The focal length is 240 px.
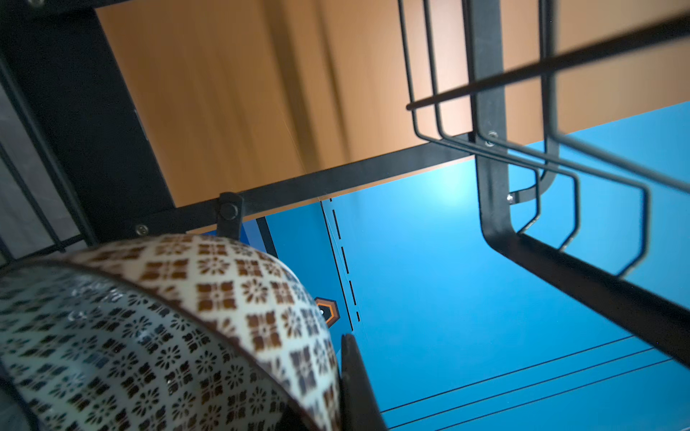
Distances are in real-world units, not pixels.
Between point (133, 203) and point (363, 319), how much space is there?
0.913ft

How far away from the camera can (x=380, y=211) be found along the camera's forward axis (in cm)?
28.5

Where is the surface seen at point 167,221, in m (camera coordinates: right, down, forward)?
(-0.089, 0.005, 0.127)

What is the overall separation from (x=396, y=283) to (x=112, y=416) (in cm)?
27.7

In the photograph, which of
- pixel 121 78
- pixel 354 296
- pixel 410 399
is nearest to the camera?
pixel 121 78

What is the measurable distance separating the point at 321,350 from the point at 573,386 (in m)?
0.57

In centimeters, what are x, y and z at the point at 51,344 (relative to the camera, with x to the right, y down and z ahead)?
(-9.1, 4.0, 7.6)

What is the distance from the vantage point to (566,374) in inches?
15.40

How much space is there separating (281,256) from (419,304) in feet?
0.64

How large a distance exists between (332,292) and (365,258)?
5.9 cm

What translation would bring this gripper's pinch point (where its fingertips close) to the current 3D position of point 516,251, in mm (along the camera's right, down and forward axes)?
(93, -31, 32)

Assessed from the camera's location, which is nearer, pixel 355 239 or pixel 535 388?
pixel 355 239

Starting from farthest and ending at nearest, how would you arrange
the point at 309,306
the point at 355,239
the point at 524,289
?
1. the point at 524,289
2. the point at 355,239
3. the point at 309,306

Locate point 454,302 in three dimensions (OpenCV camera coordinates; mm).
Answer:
(160, 118, 330)

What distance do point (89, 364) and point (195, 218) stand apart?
6.4 cm

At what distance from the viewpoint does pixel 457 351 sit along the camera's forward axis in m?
0.35

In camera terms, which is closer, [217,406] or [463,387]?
[217,406]

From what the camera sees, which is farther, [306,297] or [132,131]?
[132,131]

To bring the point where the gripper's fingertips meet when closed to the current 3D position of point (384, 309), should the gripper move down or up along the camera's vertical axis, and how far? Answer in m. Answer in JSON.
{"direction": "down", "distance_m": 0.072}

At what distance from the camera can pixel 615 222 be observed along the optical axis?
1.072 ft

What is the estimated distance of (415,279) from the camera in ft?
1.03

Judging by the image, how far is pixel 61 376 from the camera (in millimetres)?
79

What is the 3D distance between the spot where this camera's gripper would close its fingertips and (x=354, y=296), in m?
0.22

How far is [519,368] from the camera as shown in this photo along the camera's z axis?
0.38 metres

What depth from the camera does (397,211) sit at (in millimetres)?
287

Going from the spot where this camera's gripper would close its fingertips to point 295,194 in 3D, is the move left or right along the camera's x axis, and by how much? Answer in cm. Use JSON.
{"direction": "left", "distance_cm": 2.3}

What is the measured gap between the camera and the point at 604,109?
0.27 metres
